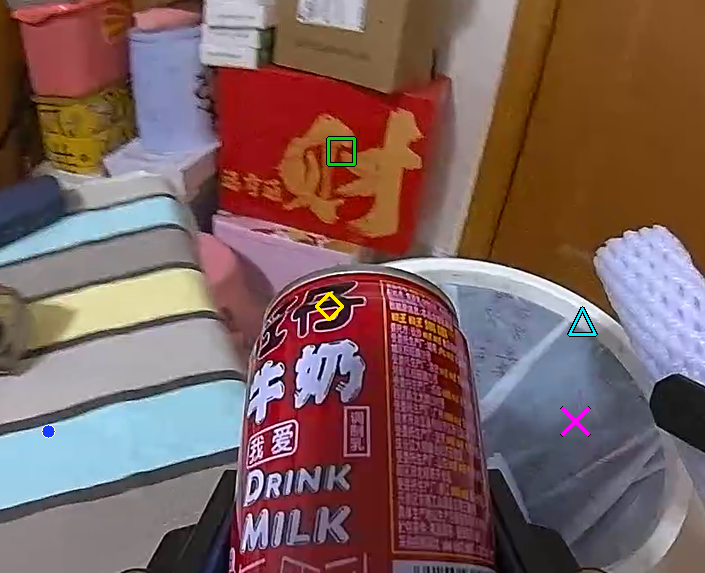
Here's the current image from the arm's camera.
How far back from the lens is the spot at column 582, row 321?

From the lens, the spot at column 582, row 321 is about 32.2 centimeters away.

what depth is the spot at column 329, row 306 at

The spot at column 329, row 306 appears at a camera distance of 10.1 centimeters.

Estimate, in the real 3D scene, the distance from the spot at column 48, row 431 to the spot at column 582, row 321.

The vector from the spot at column 48, row 431 to the spot at column 582, row 321 has a length of 32.2 centimeters.

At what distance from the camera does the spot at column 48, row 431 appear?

Seen from the camera, the spot at column 48, row 431 lies at a depth of 21.7 centimeters.

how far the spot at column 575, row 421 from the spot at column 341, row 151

distance from the spot at column 575, row 421 to the spot at column 341, row 151 is roughly 63.8 centimeters

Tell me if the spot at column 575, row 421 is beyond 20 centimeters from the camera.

Yes.

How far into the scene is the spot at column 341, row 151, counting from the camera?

Measured from the camera, the spot at column 341, row 151 is 85.4 centimeters away.

